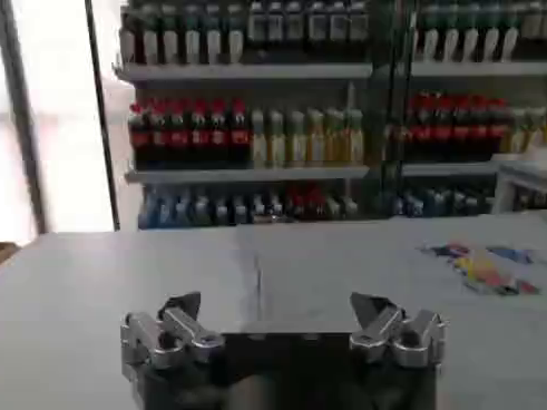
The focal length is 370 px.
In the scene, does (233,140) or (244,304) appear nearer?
(244,304)

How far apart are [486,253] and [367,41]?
1035 mm

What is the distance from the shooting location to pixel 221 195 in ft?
5.12

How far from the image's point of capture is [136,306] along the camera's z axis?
37.9cm

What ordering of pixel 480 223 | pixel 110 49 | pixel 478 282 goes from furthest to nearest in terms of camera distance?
pixel 110 49, pixel 480 223, pixel 478 282

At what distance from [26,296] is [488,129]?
1538 millimetres

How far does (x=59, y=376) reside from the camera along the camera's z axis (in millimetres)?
285

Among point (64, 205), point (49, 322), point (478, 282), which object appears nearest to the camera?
point (49, 322)

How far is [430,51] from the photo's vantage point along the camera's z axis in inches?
52.99

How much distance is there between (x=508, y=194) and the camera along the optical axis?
4.168ft

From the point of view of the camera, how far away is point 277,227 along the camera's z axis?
599 millimetres

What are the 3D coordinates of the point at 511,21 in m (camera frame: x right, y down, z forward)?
(0.846, -0.652, 1.351)

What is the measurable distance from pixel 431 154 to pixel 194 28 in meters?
0.98

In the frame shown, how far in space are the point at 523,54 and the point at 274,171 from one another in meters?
1.02

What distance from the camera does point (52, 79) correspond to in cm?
174.7

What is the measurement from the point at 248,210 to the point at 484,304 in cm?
109.7

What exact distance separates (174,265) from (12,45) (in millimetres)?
1824

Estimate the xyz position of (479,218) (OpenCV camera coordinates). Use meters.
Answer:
(0.353, 0.024, 0.647)

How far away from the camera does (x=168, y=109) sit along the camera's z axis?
131.1cm

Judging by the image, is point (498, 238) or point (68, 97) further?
point (68, 97)

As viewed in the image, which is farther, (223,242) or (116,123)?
(116,123)

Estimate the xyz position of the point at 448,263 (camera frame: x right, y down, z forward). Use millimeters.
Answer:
(226, 76, 487)

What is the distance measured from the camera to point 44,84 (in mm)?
1749
